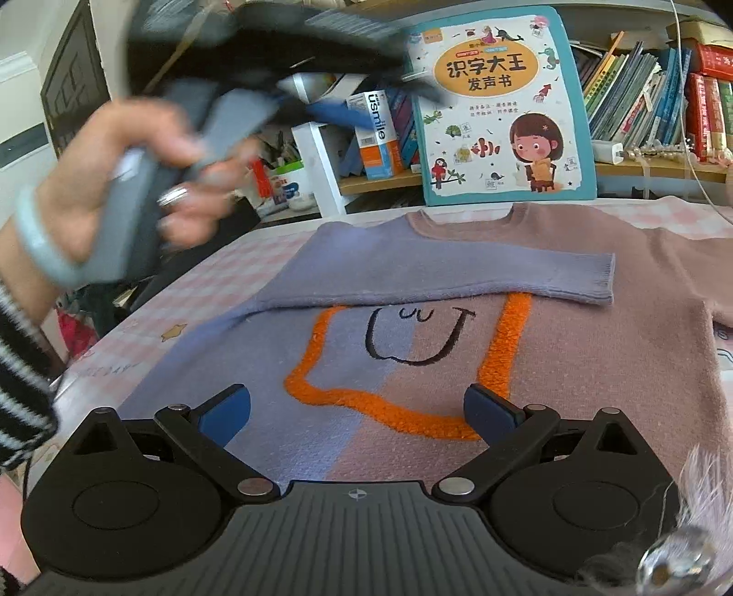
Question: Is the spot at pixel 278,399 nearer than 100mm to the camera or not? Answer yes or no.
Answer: No.

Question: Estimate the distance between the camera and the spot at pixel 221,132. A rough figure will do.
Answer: Somewhere near 139mm.

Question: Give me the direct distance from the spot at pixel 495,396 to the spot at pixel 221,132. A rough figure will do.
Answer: 160mm or so.

